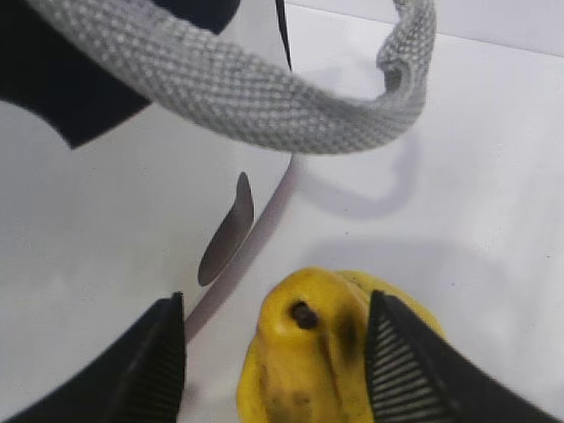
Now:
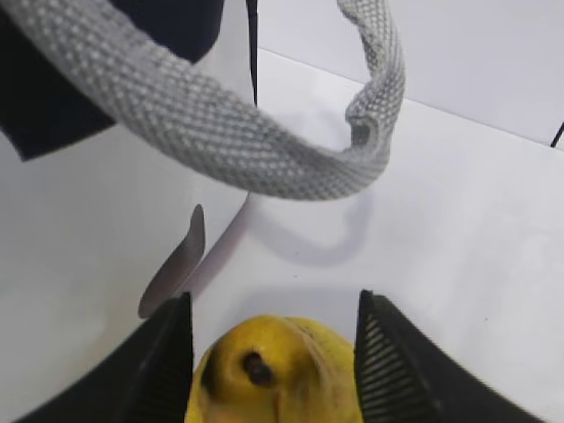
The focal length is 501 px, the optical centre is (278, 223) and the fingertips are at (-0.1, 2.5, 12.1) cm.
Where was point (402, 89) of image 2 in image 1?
[433, 26]
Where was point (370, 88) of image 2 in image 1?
[399, 30]
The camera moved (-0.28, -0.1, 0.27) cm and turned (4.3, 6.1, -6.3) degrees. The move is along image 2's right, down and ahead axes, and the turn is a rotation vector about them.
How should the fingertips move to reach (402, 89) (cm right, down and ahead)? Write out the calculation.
In image 1: (433, 26)
Lens distortion: small, but the shift is too small to rely on once the turn is undone
Depth by eye ~ 13.7 cm
Right of the camera = (x - centre x) * depth / focal length = (402 - 278) * 13.7 / 501 = 3.4 cm
Down from the camera = (y - centre y) * depth / focal length = (89 - 223) * 13.7 / 501 = -3.7 cm
Offset = (right, down, depth) - fingertips = (3.4, -3.7, 13.7) - (-0.1, 2.5, 12.1) = (3.5, -6.2, 1.6) cm
Would closing now pinch that exact spot? no
